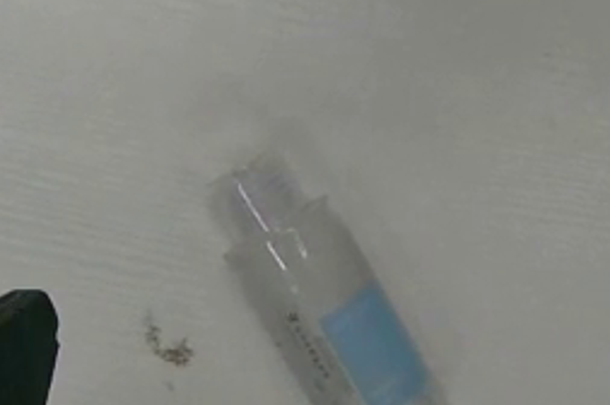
Q: Give your best guess for how wide the blue label is.
A: 2.4 cm
Q: distance camera the blue label
A: 30.0 cm
Q: From end to end, how long is the blue label?
A: 3.8 cm
